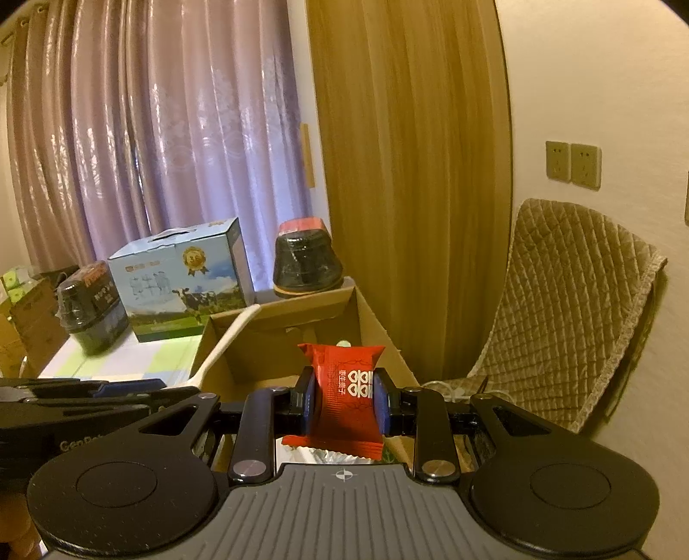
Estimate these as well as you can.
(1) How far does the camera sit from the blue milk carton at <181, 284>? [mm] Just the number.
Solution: 567
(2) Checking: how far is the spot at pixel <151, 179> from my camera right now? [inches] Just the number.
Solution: 50.8
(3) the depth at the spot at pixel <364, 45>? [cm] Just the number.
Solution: 55.9
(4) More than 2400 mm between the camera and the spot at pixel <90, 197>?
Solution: No
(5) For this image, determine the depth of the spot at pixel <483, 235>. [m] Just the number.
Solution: 0.817
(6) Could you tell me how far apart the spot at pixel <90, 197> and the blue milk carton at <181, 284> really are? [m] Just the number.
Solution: 1.317
